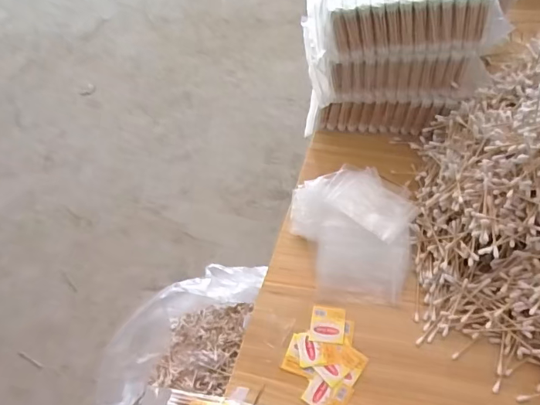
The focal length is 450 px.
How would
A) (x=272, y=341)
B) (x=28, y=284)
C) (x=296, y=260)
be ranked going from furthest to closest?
(x=28, y=284), (x=296, y=260), (x=272, y=341)

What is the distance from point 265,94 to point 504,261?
121.1 cm

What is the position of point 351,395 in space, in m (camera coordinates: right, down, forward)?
(0.082, 0.195, 0.450)

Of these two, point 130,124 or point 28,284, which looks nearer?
point 28,284

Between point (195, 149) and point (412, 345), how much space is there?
3.668 feet

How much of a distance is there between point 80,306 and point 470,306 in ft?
3.390

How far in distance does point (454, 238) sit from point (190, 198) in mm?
976

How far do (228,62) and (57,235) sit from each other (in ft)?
2.844

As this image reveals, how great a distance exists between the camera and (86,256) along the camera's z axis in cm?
133.8

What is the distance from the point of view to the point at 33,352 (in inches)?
45.59

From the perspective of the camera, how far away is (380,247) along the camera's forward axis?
51.8 centimetres

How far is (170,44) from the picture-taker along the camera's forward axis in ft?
6.270

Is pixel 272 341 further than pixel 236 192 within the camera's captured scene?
No

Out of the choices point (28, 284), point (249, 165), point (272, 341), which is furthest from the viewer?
point (249, 165)

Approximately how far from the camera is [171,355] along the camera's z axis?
910 mm

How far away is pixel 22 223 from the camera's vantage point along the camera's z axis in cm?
141.9

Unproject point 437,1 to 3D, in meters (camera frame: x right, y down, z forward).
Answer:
(0.193, -0.232, 0.505)

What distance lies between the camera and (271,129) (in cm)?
146.9

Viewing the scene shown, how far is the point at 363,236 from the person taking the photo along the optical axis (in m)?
0.529

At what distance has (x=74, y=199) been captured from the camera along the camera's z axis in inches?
58.05

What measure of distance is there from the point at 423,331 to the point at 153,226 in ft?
3.340

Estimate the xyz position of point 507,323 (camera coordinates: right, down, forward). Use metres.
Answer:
(0.248, 0.126, 0.452)

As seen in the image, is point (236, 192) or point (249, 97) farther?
point (249, 97)
